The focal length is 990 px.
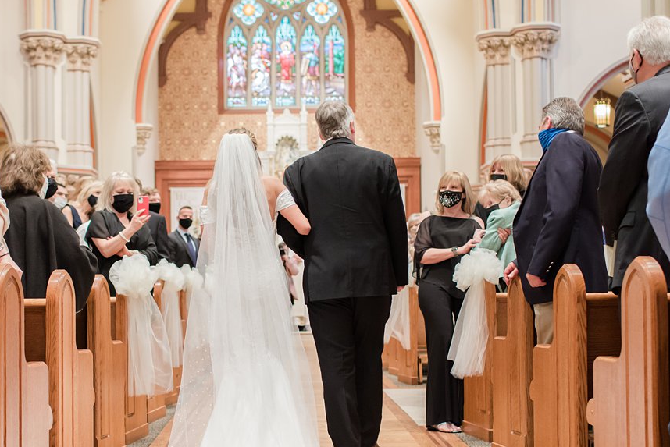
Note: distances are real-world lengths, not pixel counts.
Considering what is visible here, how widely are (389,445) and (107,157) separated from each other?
1338cm

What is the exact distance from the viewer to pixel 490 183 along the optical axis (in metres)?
6.49

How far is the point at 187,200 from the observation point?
803 inches

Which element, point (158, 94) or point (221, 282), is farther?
point (158, 94)

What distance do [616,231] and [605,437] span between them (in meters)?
0.78

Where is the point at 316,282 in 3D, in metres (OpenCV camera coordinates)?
(-0.09, 0.30, 4.96)

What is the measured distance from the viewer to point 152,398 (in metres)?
6.89

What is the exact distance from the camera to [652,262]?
3.22 metres

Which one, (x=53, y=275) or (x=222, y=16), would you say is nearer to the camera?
(x=53, y=275)

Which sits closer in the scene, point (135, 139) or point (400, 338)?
point (400, 338)

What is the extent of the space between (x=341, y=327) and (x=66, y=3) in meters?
11.1

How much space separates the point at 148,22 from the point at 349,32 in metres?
4.86

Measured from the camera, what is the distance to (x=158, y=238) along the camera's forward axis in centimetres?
839

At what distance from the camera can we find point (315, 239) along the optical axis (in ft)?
16.6

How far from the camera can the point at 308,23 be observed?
2137 cm

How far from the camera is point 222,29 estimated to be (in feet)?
69.3

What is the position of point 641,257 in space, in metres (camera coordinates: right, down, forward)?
(1.00, 0.11, 3.29)

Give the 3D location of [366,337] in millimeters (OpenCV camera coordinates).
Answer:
(159, 582, 5032)

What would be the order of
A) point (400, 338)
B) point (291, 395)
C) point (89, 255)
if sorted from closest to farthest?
1. point (291, 395)
2. point (89, 255)
3. point (400, 338)

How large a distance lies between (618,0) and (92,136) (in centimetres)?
880

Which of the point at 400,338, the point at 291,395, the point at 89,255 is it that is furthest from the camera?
the point at 400,338

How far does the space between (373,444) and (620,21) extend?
12.1m

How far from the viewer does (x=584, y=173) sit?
180 inches
